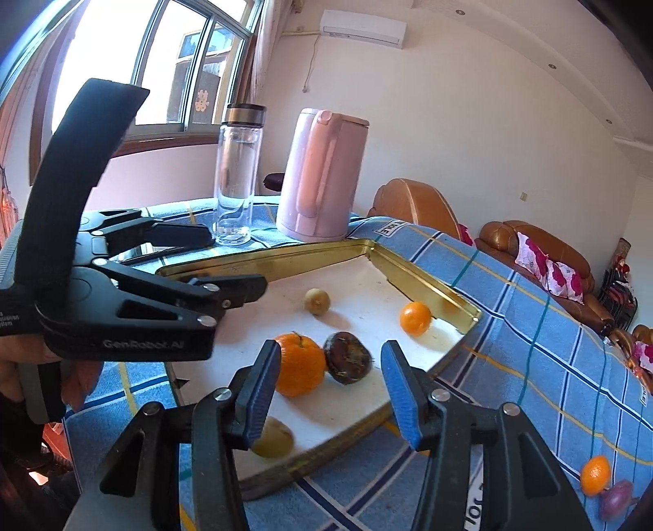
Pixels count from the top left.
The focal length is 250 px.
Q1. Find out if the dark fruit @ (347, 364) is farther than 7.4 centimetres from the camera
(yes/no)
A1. Yes.

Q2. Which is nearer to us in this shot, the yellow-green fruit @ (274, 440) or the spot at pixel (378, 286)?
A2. The yellow-green fruit @ (274, 440) is the nearer one.

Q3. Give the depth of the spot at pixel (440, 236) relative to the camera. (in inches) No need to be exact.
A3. It's about 16 inches away.

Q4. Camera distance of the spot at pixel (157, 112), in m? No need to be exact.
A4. That's 1.03 metres.

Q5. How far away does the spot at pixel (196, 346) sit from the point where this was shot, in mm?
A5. The spot at pixel (196, 346) sits about 84 millimetres away.

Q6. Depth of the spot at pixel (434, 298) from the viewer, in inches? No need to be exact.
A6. Estimated at 11 inches.

